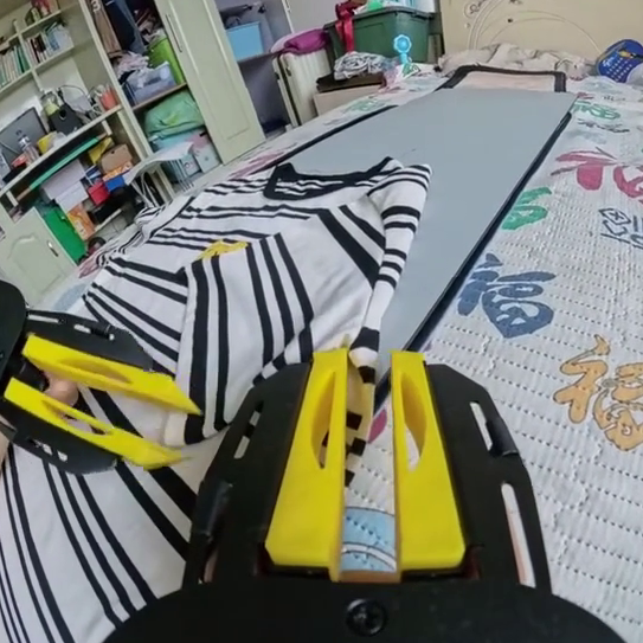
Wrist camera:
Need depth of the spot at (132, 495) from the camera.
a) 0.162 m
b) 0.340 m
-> b
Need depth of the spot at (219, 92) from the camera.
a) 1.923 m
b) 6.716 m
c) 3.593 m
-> c
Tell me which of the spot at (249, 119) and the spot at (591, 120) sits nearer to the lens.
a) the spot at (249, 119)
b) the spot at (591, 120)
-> b
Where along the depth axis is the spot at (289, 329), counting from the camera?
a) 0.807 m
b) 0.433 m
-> b
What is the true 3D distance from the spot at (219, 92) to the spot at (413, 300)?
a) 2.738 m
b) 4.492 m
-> b
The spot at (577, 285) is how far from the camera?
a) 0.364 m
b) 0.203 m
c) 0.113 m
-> a
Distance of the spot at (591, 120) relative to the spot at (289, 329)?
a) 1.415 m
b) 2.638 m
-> a
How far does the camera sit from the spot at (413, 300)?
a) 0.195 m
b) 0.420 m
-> b
